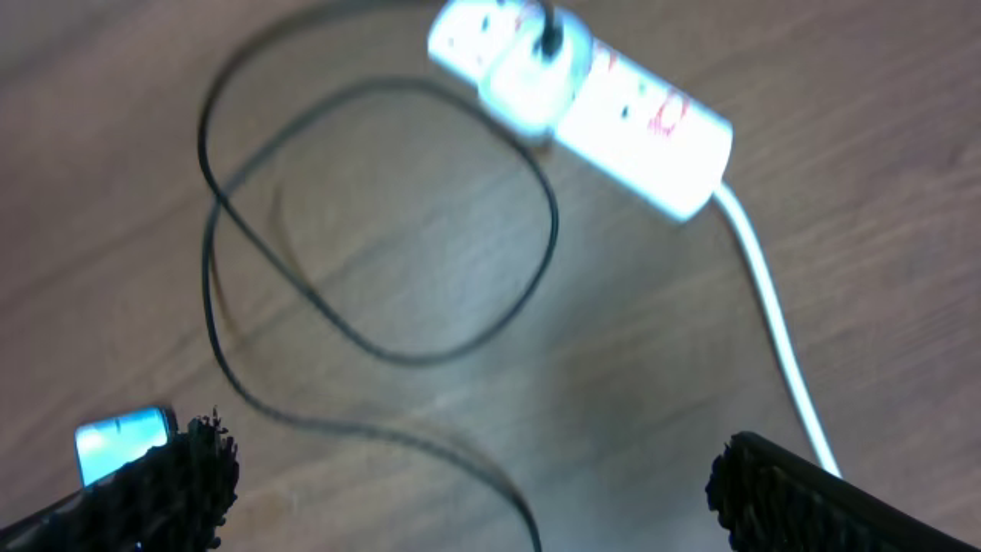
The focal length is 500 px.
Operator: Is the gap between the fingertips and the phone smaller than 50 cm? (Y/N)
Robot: Y.
